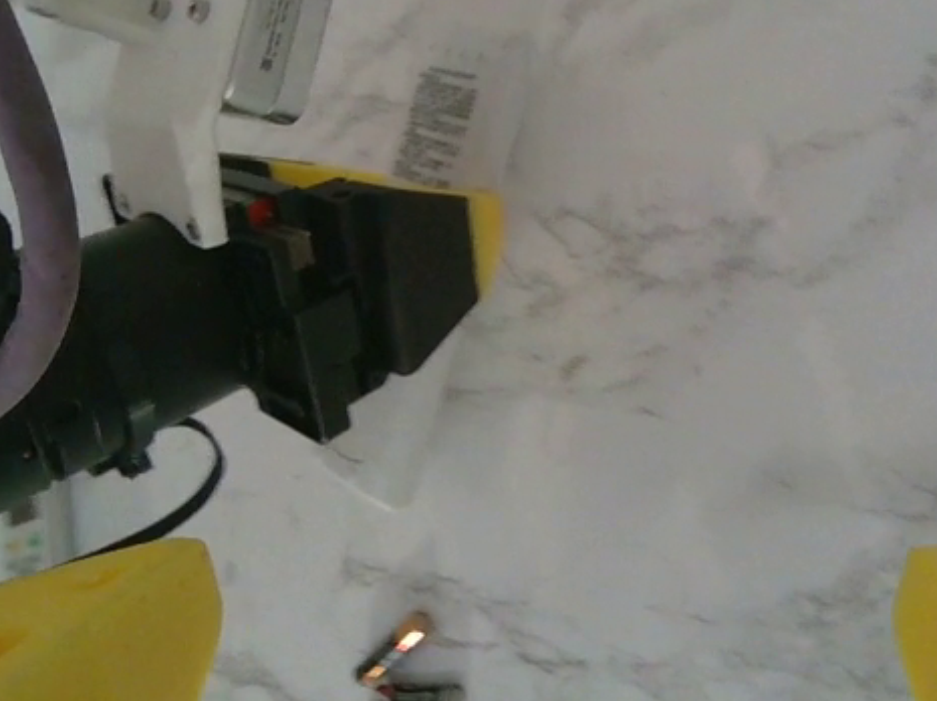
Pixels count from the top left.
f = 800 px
Operator: Quick one: in the hand's frame, is the batteries @ (395, 651) up or down from the tool line, and how far?
A) up 199 mm
B) down 199 mm
Robot: B)
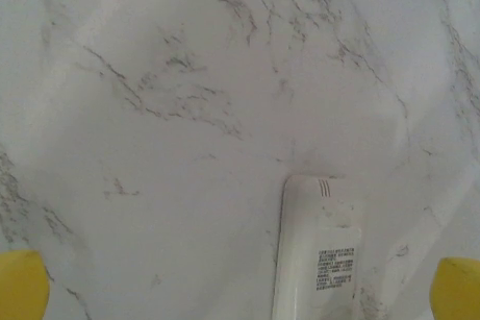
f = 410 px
Operator: Quick one: in the hand's frame, is the remote control @ (318, 288) up or down from the tool line, and how far?
A) down 94 mm
B) up 94 mm
Robot: A)
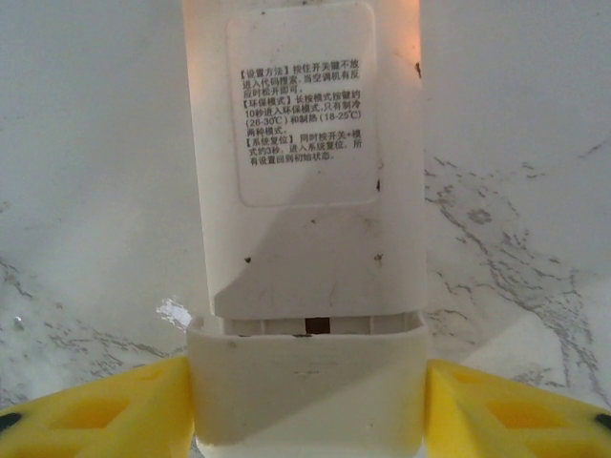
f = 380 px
Operator: Quick one: in the hand's frame, is the printed label @ (304, 105) up or down from the tool line, and how far?
A) down 63 mm
B) up 63 mm
Robot: B)
